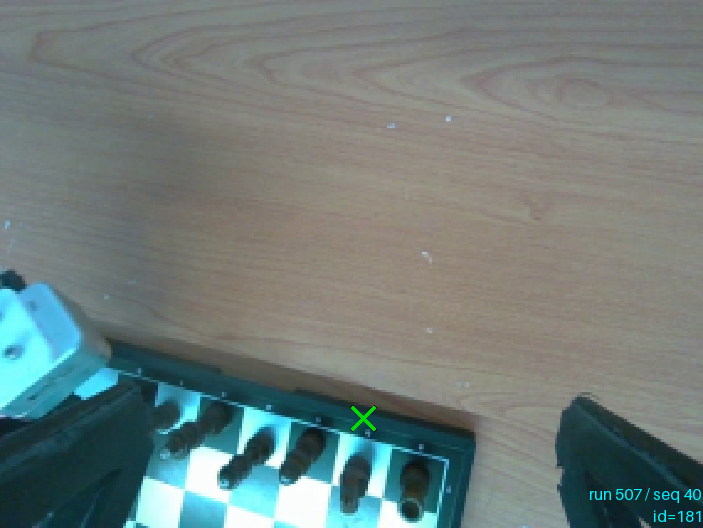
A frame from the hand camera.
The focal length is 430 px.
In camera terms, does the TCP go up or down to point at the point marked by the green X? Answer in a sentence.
Judging by the wrist camera, the tool tip reaches alignment with the point marked by the green X by moving down.
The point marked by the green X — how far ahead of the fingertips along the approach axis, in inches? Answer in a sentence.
The forward offset of the point marked by the green X from the gripper's fingertips along the gripper's axis is 4.7 inches.
